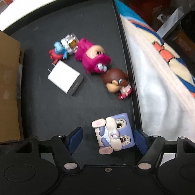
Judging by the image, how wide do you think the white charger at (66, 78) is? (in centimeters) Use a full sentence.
From the image, the width of the white charger at (66, 78) is estimated at 3.6 cm.

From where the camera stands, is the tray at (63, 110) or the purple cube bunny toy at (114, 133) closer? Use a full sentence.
Looking at the tray at (63, 110) and the purple cube bunny toy at (114, 133), what sits nearer the lens is the purple cube bunny toy.

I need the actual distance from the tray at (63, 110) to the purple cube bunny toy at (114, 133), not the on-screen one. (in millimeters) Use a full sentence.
The estimated distance from the purple cube bunny toy at (114, 133) to the tray at (63, 110) is 109 mm.

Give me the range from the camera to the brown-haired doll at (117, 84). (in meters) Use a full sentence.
Relative to the camera, the brown-haired doll at (117, 84) sits at a depth of 0.159 m.

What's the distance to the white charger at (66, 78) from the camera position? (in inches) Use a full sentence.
Along the camera's viewing axis, the white charger at (66, 78) is 7.2 in out.

